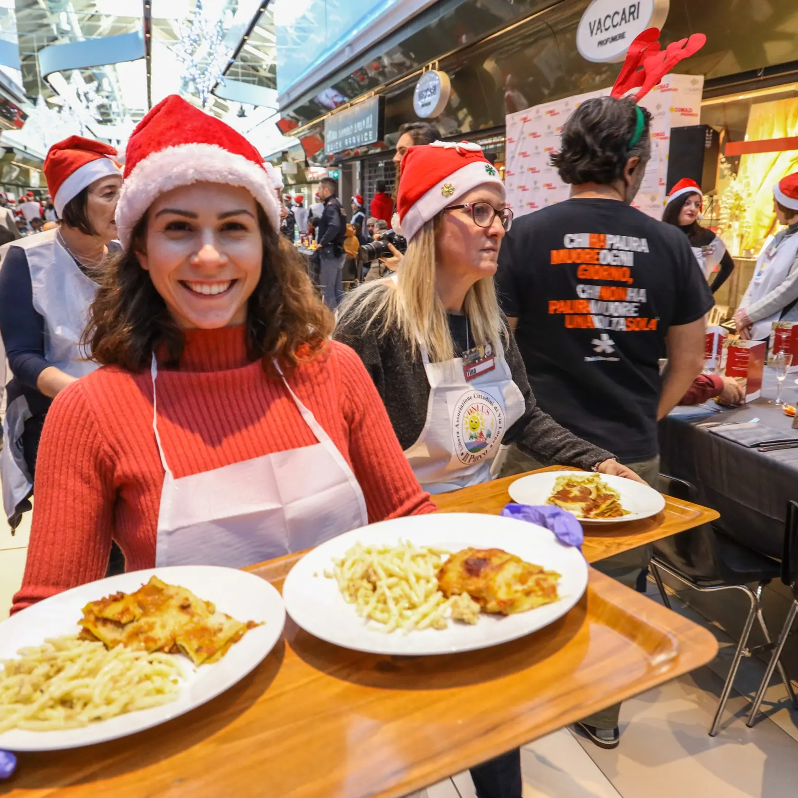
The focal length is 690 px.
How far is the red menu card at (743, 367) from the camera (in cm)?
343.6
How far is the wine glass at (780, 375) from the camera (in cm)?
366.0
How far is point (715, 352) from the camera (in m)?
3.62
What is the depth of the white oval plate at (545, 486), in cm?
161.2
